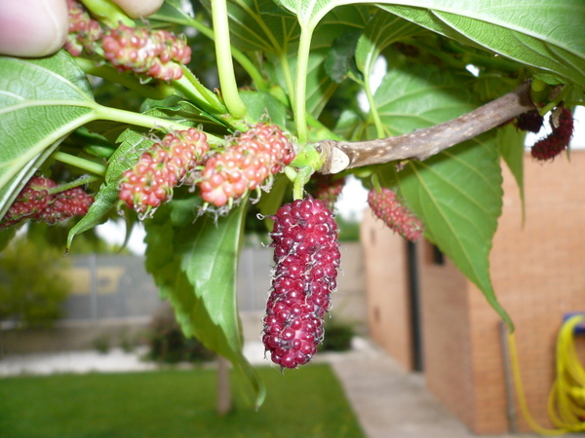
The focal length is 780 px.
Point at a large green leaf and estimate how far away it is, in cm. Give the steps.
Pixel: (447, 173)
Edge pixels: (409, 70), (507, 321)
Span in the image = √((507 - 409)² + (321 - 70)²) = 269 px
True span ≈ 7.0 cm
Depth = focal length × true span / span in the image = 780 × 7.0 / 269 = 20.3 cm
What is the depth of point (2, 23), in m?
0.12
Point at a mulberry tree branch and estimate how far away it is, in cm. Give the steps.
Pixel: (425, 136)
Edge pixels: (320, 169), (532, 103)
Span in the image = √((532 - 320)² + (169 - 103)²) = 222 px
True span ≈ 4.4 cm
Depth = focal length × true span / span in the image = 780 × 4.4 / 222 = 15.5 cm
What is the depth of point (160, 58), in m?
0.13
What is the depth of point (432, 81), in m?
0.20
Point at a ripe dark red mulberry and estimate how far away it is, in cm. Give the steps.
Pixel: (299, 280)
Edge pixels: (290, 366), (311, 199)
Span in the image = √((311 - 290)² + (366 - 199)²) = 168 px
True span ≈ 3.0 cm
Depth = focal length × true span / span in the image = 780 × 3.0 / 168 = 13.9 cm
